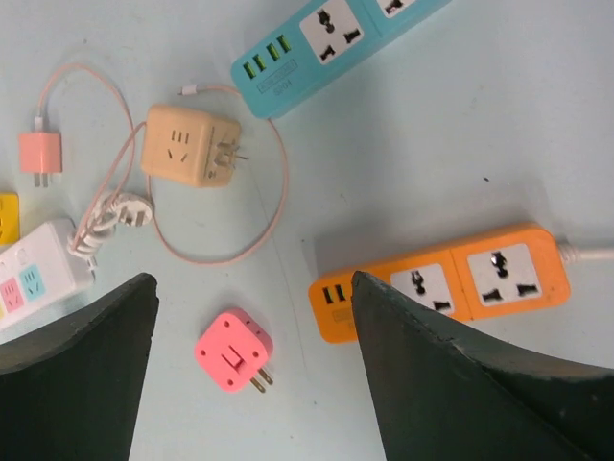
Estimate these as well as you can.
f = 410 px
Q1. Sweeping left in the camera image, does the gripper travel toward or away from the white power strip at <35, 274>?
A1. toward

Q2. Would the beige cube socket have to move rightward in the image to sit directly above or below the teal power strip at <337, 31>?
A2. yes

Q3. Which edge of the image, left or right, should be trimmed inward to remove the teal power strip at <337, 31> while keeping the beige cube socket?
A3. right

